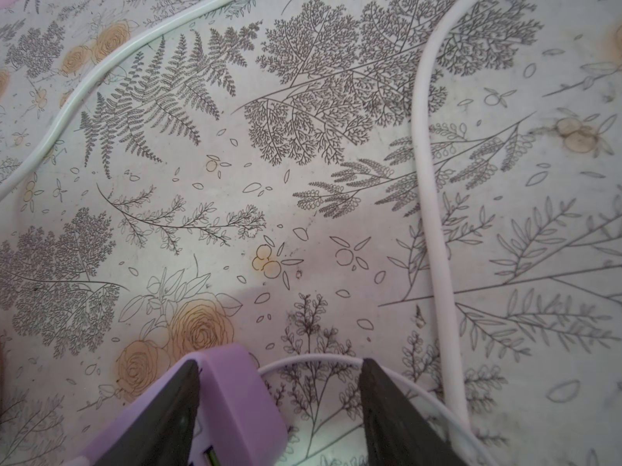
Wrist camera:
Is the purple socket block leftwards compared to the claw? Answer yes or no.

Yes.

